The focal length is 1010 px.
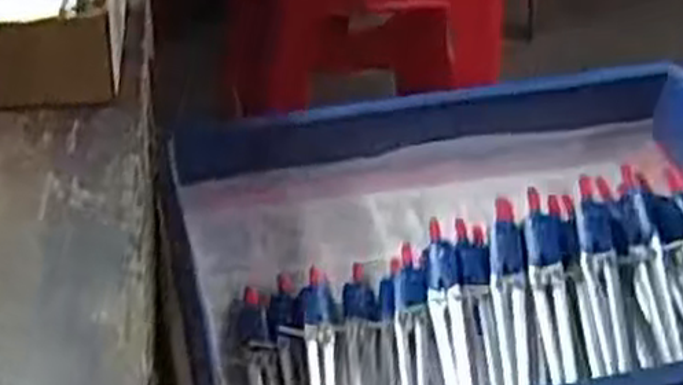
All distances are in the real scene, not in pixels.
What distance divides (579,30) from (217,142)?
1096 millimetres

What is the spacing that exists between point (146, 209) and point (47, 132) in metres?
0.083

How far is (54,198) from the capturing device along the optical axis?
0.569m

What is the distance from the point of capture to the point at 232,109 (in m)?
1.428

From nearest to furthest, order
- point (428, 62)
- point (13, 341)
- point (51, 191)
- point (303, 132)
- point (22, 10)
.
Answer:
point (13, 341)
point (51, 191)
point (22, 10)
point (303, 132)
point (428, 62)

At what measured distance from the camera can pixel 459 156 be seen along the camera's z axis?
808mm

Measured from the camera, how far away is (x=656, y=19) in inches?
73.63

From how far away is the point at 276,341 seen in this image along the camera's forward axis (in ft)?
2.238

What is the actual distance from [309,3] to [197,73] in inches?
9.31

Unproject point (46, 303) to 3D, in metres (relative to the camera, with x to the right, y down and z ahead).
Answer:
(-0.154, 0.057, 0.523)

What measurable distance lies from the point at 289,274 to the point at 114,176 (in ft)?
0.622

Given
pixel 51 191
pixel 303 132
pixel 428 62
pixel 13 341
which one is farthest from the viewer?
pixel 428 62

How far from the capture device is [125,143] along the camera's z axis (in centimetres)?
60.1

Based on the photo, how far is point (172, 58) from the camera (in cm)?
131.9

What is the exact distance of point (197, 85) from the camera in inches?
54.03

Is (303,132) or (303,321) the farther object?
(303,132)

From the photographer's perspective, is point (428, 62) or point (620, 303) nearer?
point (620, 303)

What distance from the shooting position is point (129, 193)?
57.8 centimetres

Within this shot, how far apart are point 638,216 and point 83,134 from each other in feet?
1.204

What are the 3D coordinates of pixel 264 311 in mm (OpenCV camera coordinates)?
(-53, 80, 692)

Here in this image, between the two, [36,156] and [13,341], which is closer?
[13,341]

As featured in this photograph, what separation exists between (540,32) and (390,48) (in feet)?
1.290

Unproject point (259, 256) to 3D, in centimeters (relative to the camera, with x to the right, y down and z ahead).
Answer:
(-6.1, 4.6, 74.6)
